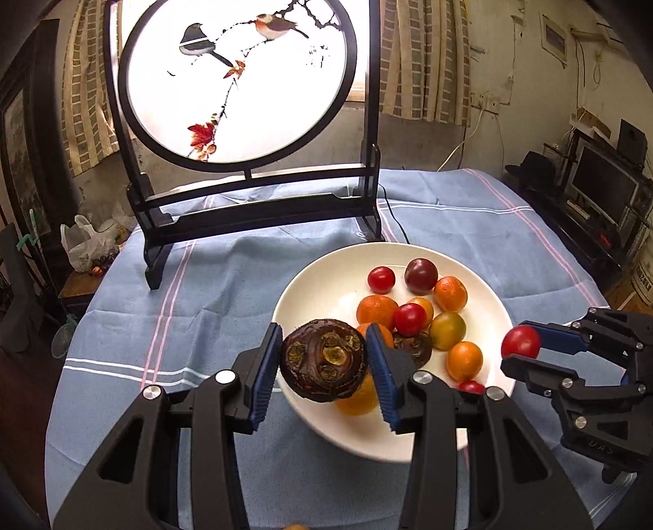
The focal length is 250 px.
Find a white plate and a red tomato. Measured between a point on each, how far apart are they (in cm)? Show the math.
White plate: at (329, 289), depth ≈ 28.9 cm
Red tomato: at (382, 277), depth ≈ 27.9 cm
Difference across the image ≈ 6.1 cm
Depth difference = 28.9 - 27.9 = 1.0 cm
Distance = sqrt(difference across the image^2 + depth difference^2) = sqrt(6.1^2 + 1.0^2) = 6.2 cm
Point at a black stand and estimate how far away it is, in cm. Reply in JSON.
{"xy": [162, 232], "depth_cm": 34.0}
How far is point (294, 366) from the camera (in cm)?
10.5
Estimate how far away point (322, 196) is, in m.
0.356
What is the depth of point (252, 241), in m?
0.367
